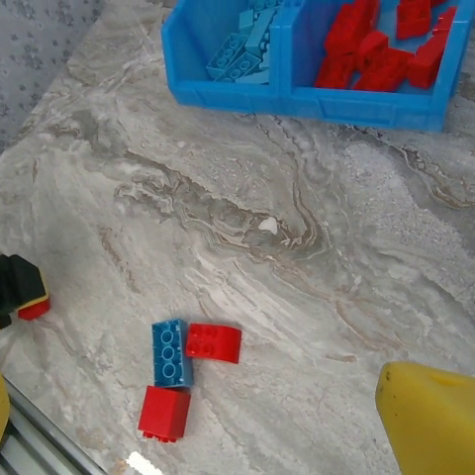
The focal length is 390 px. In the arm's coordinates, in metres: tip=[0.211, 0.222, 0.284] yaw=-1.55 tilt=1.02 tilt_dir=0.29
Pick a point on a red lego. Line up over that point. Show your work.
Red lego: pixel (164, 408)
Where the gripper would land: (329, 434)
Gap right in the picture ≈ -0.132 m
Gap up in the picture ≈ 0.025 m
Picture right, in the arm's axes = (cos(yaw), sin(yaw)) = (cos(-1.55), sin(-1.55)) = (0.021, -1.000)
Picture up, in the arm's axes = (-sin(yaw), cos(yaw)) = (1.000, 0.021)
Move = gap right · picture right + gap up · picture up = -0.132 · (0.021, -1.000) + 0.025 · (1.000, 0.021) = (0.022, 0.133) m
Target = tip + move = (0.211, 0.222) + (0.022, 0.133) = (0.233, 0.355) m
Distance to move = √(0.022² + 0.133²) = 0.135 m
Lined up to begin with (within 0.02 m)? 0.135 ≥ 0.02, so no
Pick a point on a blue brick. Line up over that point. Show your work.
Blue brick: pixel (171, 365)
Where the gripper would land: (329, 434)
Gap right in the picture ≈ -0.129 m
Gap up in the picture ≈ 0.063 m
Picture right, in the arm's axes = (cos(yaw), sin(yaw)) = (cos(-1.55), sin(-1.55)) = (0.021, -1.000)
Picture up, in the arm's axes = (-sin(yaw), cos(yaw)) = (1.000, 0.021)
Move = gap right · picture right + gap up · picture up = -0.129 · (0.021, -1.000) + 0.063 · (1.000, 0.021) = (0.060, 0.130) m
Target = tip + move = (0.211, 0.222) + (0.060, 0.130) = (0.271, 0.352) m
Distance to move = √(0.060² + 0.130²) = 0.143 m
Lined up to begin with (within 0.02 m)? 0.143 ≥ 0.02, so no
